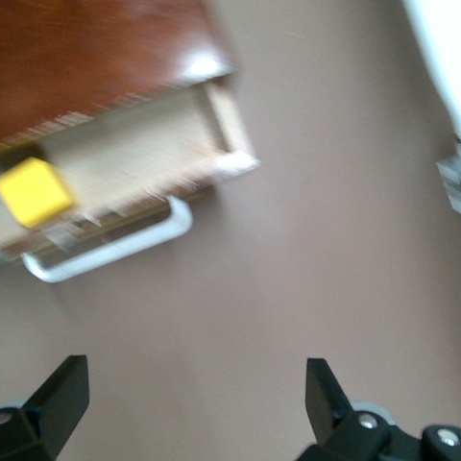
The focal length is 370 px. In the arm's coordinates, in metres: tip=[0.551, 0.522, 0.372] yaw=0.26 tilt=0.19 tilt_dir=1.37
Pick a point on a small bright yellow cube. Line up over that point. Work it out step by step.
Small bright yellow cube: pixel (32, 189)
Going straight down, the gripper lands at: (193, 287)
Gap right in the image: about -0.154 m
Gap up in the image: about 0.114 m
Image right, in the arm's axes = (cos(yaw), sin(yaw)) = (cos(0.26), sin(0.26)) = (0.966, 0.257)
Image up, in the arm's axes = (-sin(yaw), cos(yaw)) = (-0.257, 0.966)
Move = gap right * image right + gap up * image up = -0.154 * (0.966, 0.257) + 0.114 * (-0.257, 0.966) = (-0.178, 0.071) m
Target = tip + move = (0.551, 0.522) + (-0.178, 0.071) = (0.373, 0.593) m
Distance to move = sqrt((-0.178)^2 + 0.071^2) = 0.192 m
Lined up to begin with (within 0.02 m)? 0.192 >= 0.02, so no
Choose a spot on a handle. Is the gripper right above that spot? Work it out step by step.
Handle: pixel (179, 223)
Going straight down, the gripper lands at: (193, 287)
Gap right in the image: about -0.019 m
Gap up in the image: about 0.090 m
Image right, in the arm's axes = (cos(yaw), sin(yaw)) = (cos(0.26), sin(0.26)) = (0.966, 0.257)
Image up, in the arm's axes = (-sin(yaw), cos(yaw)) = (-0.257, 0.966)
Move = gap right * image right + gap up * image up = -0.019 * (0.966, 0.257) + 0.090 * (-0.257, 0.966) = (-0.041, 0.082) m
Target = tip + move = (0.551, 0.522) + (-0.041, 0.082) = (0.510, 0.604) m
Distance to move = sqrt((-0.041)^2 + 0.082^2) = 0.092 m
Lined up (within 0.02 m)? 0.092 >= 0.02, so no
